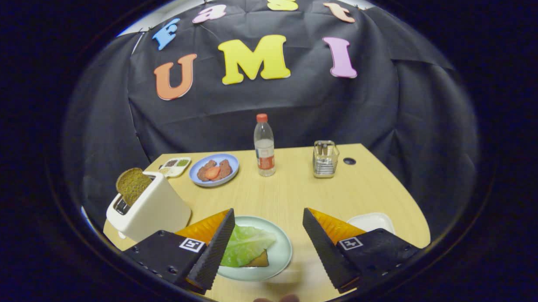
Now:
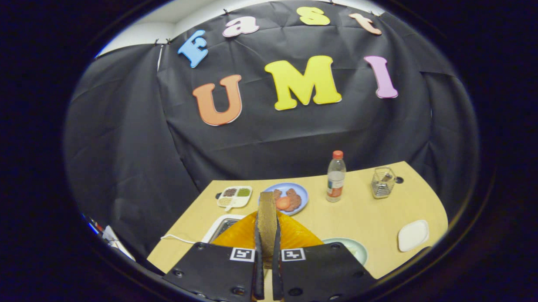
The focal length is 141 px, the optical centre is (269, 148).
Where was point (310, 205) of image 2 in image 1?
[239, 177]
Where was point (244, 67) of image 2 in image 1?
[201, 47]
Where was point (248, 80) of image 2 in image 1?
[202, 58]
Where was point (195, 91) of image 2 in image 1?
[156, 69]
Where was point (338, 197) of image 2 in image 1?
[270, 170]
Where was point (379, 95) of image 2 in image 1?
[334, 73]
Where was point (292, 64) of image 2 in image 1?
[243, 42]
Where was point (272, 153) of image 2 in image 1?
[215, 127]
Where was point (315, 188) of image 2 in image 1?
[250, 161]
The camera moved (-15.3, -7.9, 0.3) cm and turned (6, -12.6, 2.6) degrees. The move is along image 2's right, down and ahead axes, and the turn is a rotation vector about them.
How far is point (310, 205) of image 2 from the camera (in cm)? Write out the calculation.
Same point in image 1: (239, 177)
Lens distortion: too large to triangulate
Depth by eye: about 49.6 cm
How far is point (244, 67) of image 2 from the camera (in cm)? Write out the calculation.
Same point in image 1: (201, 47)
Lens distortion: too large to triangulate
Depth by eye: about 65.3 cm
